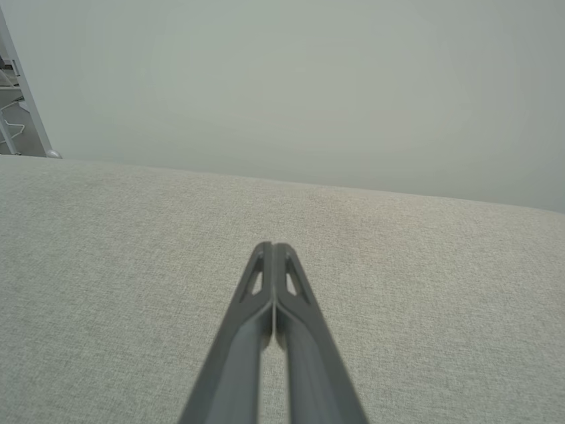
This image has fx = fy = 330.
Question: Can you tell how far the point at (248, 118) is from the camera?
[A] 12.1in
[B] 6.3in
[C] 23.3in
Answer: C

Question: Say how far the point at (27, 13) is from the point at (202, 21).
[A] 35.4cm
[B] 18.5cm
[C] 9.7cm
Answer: A

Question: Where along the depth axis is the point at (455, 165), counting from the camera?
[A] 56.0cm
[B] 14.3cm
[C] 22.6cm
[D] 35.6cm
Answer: A

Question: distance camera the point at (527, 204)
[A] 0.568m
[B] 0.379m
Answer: A

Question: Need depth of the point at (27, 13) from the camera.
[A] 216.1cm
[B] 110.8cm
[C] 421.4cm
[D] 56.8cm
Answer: D

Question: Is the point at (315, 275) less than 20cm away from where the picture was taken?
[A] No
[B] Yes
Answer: A

